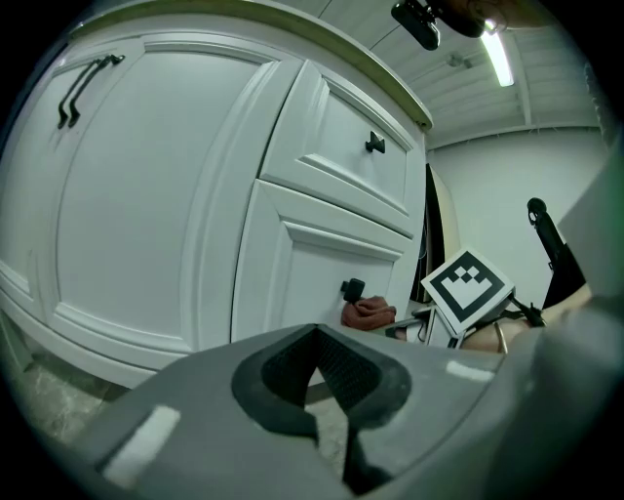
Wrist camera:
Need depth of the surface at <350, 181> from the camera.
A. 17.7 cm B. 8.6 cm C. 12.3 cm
A.
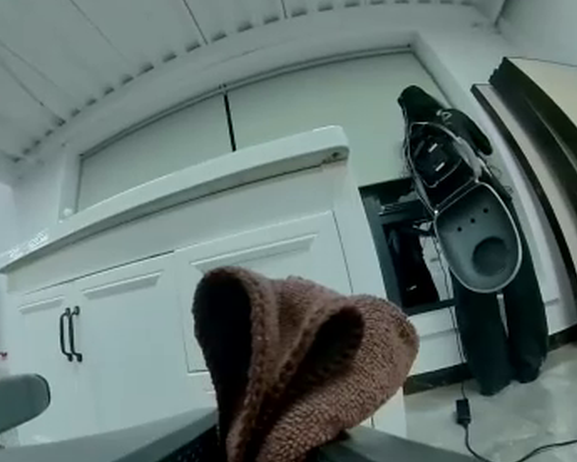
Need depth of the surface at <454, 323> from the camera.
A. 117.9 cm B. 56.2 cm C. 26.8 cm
A.
